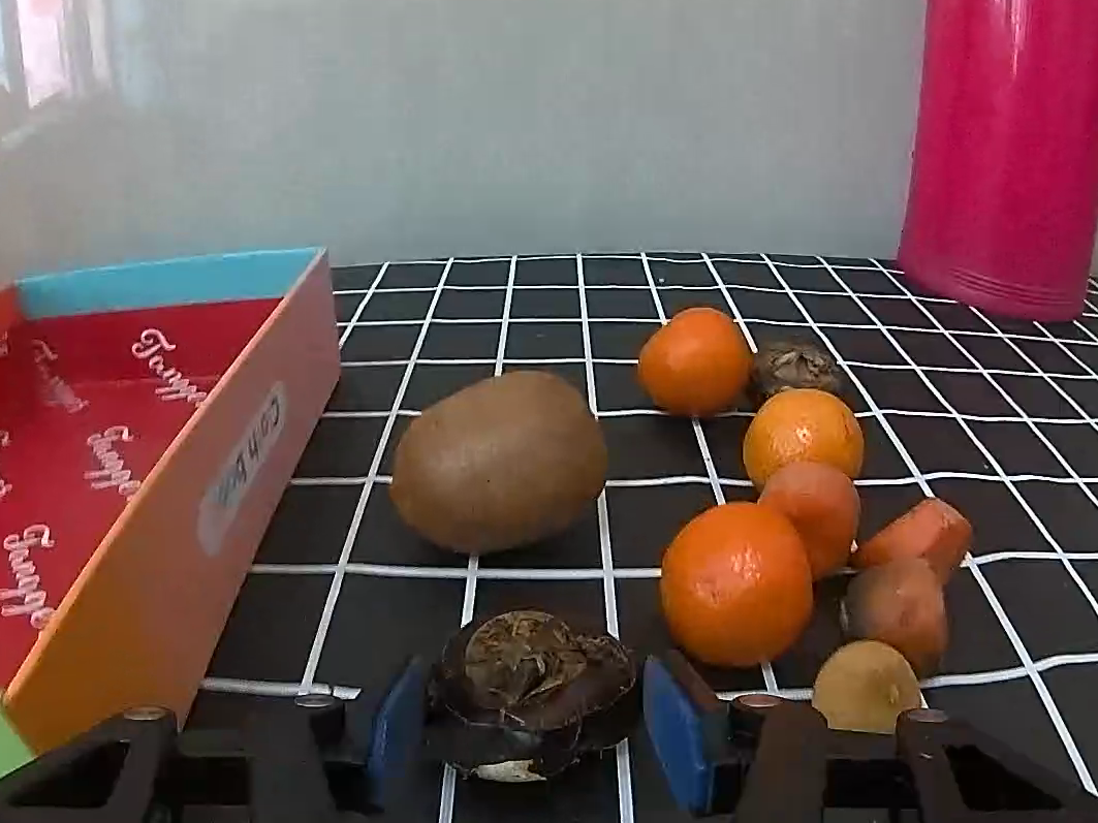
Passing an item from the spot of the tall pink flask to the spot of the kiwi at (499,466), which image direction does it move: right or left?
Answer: left
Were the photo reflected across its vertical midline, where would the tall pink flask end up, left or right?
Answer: left
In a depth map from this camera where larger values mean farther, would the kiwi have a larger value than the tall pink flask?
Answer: no
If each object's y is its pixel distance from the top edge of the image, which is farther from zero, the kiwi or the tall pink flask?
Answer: the kiwi
